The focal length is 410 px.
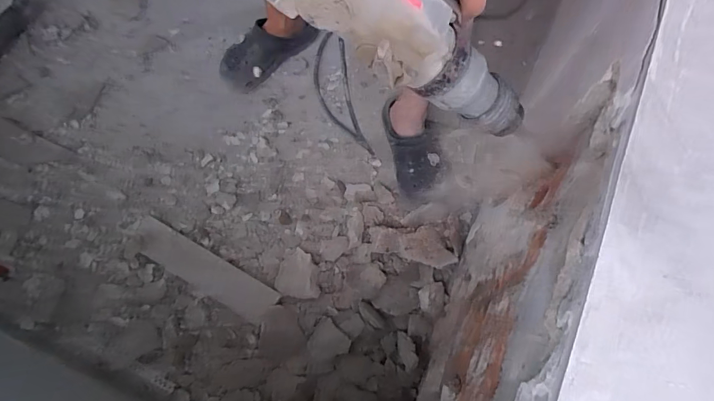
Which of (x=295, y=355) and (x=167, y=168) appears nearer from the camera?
(x=295, y=355)

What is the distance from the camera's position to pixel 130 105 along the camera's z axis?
956mm

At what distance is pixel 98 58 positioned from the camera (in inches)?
39.68

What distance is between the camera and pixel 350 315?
76.1 cm

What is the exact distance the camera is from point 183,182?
87.9 cm

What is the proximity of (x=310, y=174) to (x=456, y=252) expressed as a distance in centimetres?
34.9

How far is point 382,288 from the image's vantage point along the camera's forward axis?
0.763 m

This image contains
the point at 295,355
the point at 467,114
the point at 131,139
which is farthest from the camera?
the point at 131,139

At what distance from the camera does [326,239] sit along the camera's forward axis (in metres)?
0.827

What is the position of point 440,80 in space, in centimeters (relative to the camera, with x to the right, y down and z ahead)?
(7.5, -10.8, 36.6)

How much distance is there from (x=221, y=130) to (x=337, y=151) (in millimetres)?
274

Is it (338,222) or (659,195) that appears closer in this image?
(659,195)

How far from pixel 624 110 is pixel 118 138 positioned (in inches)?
38.12

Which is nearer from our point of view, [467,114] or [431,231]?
[467,114]

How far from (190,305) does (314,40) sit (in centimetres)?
66.3

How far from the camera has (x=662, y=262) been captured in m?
0.247

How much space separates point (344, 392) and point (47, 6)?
1.183 meters

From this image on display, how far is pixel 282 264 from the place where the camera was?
800 mm

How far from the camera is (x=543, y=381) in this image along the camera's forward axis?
0.255 metres

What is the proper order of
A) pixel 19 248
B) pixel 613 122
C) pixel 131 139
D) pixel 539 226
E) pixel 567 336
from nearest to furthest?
pixel 567 336, pixel 613 122, pixel 539 226, pixel 19 248, pixel 131 139

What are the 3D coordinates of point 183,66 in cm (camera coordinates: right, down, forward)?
(-42.1, -32.7, 99.2)

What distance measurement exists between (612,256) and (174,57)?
103.0 cm

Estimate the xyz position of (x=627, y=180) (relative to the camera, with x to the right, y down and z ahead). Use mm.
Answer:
(174, -13, 263)
